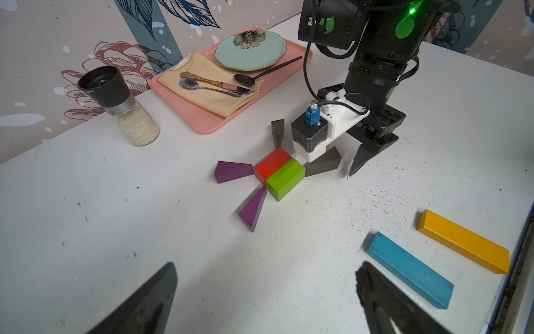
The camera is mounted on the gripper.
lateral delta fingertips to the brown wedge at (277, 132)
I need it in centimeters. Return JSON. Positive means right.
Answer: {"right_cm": 2.2}
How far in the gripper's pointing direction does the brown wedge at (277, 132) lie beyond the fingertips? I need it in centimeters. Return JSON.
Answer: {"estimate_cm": 27.0}
